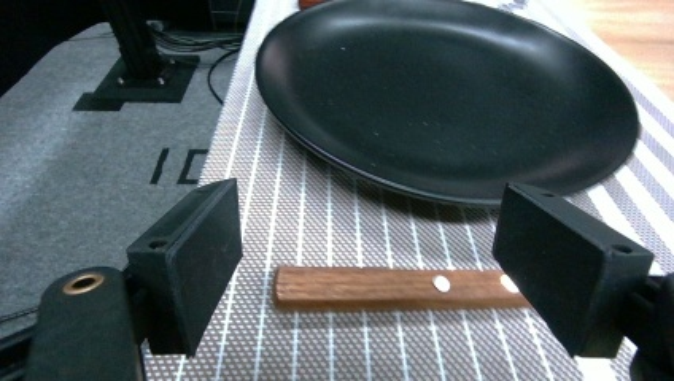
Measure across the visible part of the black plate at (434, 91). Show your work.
Actual size ~ 19.7 cm
Opposite edges: (257, 83), (636, 119)
Size in the image = sqrt((636 - 257)**2 + (119 - 83)**2) = 381 px
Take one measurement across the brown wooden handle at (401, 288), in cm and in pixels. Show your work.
Actual size ~ 1.4 cm
Opposite edges: (401, 270), (401, 308)
Size in the image = 308 - 270 = 38 px
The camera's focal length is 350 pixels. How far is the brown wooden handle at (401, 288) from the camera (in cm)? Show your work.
Distance from the camera = focal length * actual size / size in the image = 350 * 1.4 / 38 = 12.9 cm
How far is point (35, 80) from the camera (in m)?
1.265
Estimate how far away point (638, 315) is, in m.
0.066
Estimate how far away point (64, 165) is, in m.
1.001
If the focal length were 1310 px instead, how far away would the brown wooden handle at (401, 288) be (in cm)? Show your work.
Distance from the camera = focal length * actual size / size in the image = 1310 * 1.4 / 38 = 48.3 cm
